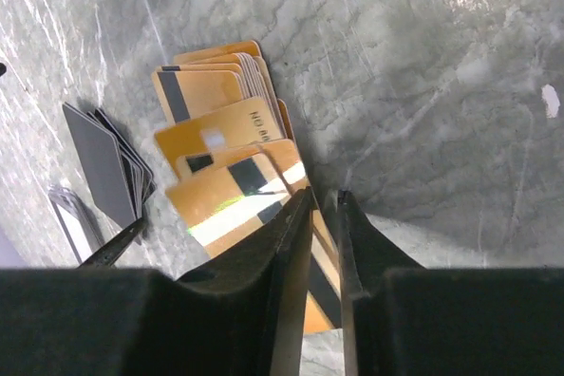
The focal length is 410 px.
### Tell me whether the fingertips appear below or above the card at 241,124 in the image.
below

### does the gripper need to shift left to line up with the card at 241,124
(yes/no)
yes

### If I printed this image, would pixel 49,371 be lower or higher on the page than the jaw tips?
lower

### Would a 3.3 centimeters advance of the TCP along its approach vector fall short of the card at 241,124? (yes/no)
no

